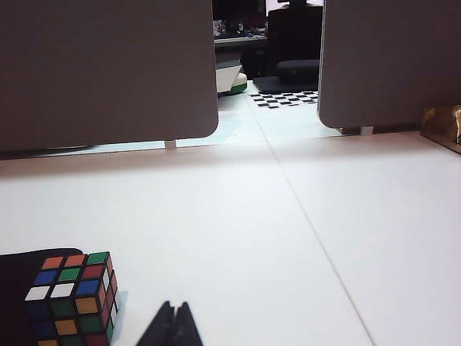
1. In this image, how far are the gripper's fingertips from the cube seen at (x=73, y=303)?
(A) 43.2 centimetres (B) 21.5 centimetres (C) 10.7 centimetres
(B)
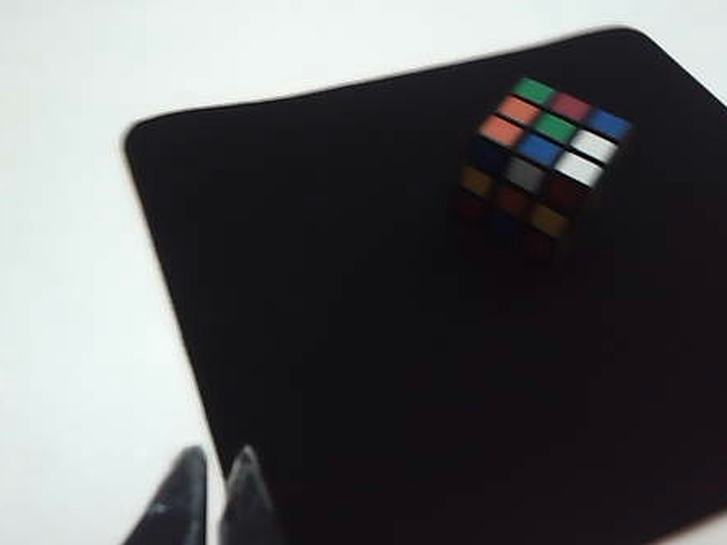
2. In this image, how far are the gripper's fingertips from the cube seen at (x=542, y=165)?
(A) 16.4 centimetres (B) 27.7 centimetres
(B)
